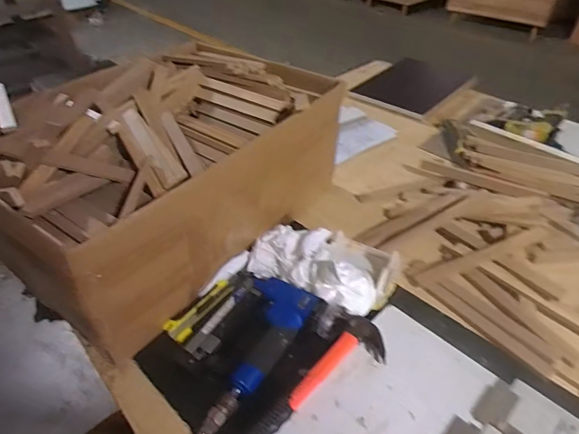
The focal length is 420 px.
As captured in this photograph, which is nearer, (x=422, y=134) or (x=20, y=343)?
(x=422, y=134)

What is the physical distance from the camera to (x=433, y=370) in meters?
0.557

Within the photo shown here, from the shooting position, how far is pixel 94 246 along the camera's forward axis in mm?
414

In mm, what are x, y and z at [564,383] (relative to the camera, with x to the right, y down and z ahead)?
(359, 218, 575)

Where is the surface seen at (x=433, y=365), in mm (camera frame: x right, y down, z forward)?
(188, 194, 563)

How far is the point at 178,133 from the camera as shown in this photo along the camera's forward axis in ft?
2.140

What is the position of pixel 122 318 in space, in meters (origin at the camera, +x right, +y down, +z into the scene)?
(-0.211, 0.128, 0.513)

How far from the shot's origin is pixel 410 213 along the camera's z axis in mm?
801

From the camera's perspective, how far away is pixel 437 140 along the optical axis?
1.011m

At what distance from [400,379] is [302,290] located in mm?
175

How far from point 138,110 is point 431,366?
0.585 metres

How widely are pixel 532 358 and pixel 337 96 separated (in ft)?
1.619

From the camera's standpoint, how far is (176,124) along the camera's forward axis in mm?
657

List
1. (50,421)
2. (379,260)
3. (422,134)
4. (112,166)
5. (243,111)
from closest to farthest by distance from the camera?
(112,166), (379,260), (243,111), (422,134), (50,421)

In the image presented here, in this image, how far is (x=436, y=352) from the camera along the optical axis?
576mm

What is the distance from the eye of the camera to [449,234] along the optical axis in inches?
30.18

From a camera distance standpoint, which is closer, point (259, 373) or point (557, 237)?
point (259, 373)

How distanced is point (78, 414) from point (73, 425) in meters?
0.031

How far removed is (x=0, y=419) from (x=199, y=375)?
1163 mm

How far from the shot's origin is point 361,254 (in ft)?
2.371

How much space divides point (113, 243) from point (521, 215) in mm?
686

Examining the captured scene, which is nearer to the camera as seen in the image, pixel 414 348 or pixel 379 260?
pixel 414 348

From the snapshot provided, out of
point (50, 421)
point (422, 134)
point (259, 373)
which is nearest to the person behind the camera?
point (259, 373)
